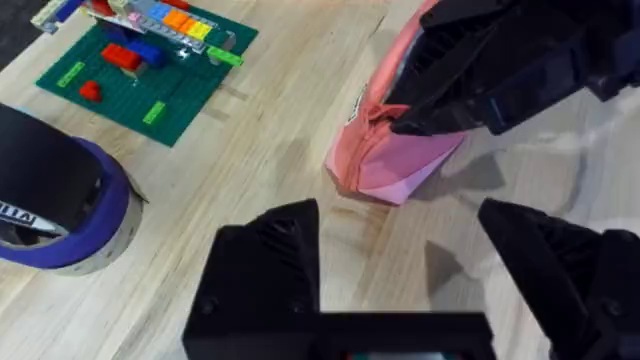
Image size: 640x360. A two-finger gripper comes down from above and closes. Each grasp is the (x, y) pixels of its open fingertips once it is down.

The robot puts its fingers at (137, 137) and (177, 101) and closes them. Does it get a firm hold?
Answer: Yes

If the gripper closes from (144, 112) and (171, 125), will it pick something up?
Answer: Yes

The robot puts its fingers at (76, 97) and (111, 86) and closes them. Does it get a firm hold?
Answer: Yes

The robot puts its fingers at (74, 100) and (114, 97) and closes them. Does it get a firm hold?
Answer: Yes

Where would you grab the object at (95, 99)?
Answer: [[76, 106], [114, 84]]

